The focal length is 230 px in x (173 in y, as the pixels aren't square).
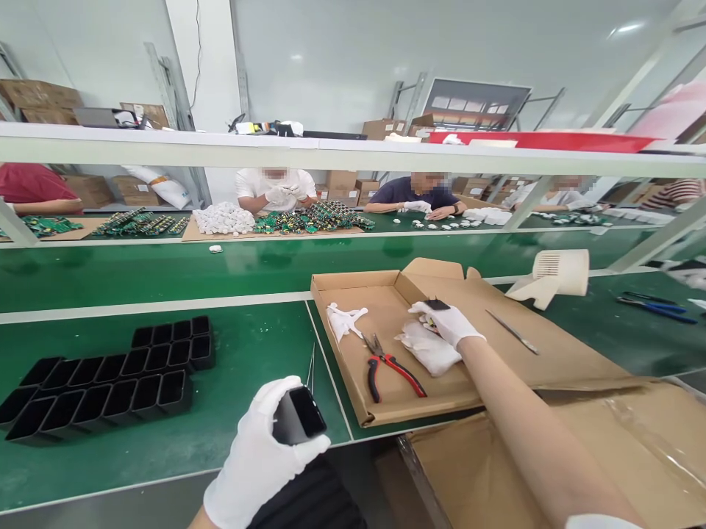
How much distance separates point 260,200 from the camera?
1.031 meters

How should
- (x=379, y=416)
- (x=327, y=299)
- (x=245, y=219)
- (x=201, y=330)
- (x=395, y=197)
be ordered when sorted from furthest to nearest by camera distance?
(x=395, y=197) > (x=245, y=219) > (x=327, y=299) > (x=201, y=330) > (x=379, y=416)

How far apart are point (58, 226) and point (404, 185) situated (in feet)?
5.340

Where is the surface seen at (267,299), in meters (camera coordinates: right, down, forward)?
(-0.235, 0.127, 0.606)

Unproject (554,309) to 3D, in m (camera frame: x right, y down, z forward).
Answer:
(0.529, 0.164, 0.763)

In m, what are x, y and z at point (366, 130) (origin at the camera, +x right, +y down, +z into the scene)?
(0.133, -2.074, 2.844)

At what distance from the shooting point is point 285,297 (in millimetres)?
616

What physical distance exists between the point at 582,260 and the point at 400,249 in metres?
0.999

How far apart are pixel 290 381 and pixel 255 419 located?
0.179 feet

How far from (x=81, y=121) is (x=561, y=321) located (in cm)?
112.0

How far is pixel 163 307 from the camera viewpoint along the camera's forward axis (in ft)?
1.617

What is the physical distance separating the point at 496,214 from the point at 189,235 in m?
1.639

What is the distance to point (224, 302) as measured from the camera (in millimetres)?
558

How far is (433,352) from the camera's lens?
1.550ft

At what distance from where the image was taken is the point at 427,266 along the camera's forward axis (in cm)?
72.0

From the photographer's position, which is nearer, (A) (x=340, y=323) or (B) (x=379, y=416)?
(B) (x=379, y=416)

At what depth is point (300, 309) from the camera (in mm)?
565

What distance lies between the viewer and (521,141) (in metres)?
0.585

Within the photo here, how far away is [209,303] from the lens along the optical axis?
54.4 centimetres

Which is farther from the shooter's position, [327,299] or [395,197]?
[395,197]

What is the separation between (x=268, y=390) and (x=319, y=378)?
187 millimetres

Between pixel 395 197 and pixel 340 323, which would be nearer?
pixel 340 323

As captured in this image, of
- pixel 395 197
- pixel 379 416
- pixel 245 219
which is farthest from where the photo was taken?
pixel 395 197
